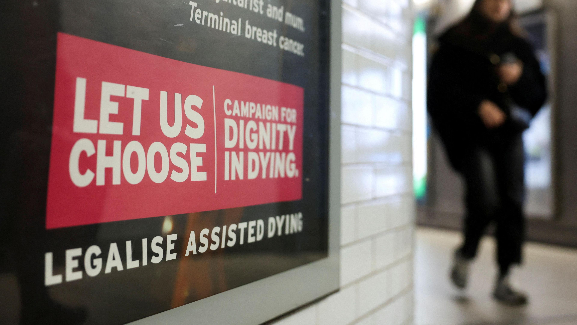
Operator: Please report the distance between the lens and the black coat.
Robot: 2.50 meters.
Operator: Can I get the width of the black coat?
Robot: 0.65 meters.
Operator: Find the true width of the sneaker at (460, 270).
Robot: 0.09 meters.
